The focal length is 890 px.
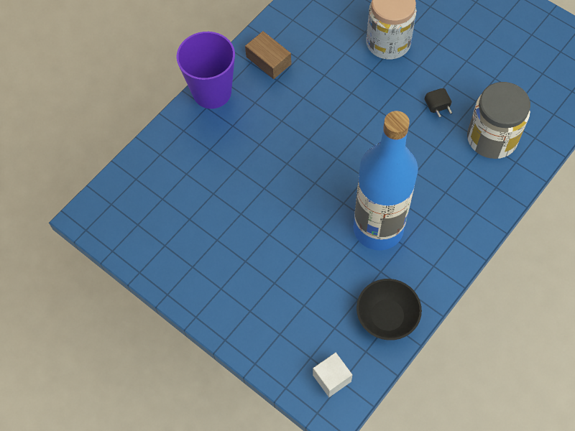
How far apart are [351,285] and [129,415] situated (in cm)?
87.7

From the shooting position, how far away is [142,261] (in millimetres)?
1321

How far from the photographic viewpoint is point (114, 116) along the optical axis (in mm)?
2311

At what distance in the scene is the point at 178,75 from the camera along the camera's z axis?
93.06 inches

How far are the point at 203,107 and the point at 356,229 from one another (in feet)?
1.09

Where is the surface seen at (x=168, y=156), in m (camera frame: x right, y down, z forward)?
(-0.187, -0.092, 1.397)

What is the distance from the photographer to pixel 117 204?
136.3 cm

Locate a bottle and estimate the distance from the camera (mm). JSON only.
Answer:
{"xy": [385, 187], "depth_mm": 1147}

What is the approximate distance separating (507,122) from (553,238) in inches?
36.42

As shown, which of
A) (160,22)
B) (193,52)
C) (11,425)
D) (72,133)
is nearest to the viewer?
(193,52)

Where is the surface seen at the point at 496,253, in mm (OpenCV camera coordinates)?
(498, 92, 2124)

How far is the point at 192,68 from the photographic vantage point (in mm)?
1420

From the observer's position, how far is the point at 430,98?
140.9 cm

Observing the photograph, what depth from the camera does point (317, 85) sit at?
4.757ft

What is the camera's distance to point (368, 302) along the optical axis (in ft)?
4.18

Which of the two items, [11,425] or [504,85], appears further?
[11,425]

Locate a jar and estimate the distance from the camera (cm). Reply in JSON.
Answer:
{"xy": [499, 120], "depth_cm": 129.3}

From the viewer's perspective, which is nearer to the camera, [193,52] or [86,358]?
[193,52]

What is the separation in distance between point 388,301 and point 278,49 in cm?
45.2
